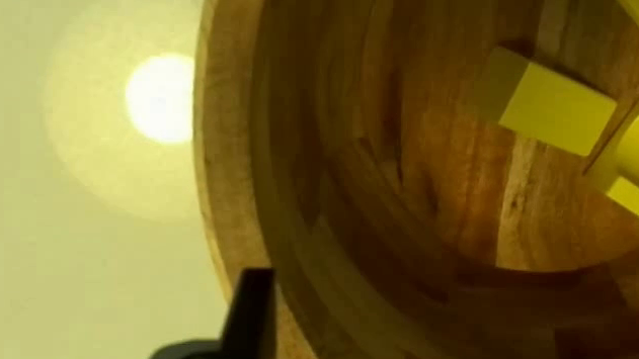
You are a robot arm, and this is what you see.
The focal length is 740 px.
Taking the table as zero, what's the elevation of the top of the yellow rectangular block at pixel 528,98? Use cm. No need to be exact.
4 centimeters
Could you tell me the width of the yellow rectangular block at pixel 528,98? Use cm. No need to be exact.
3 centimeters
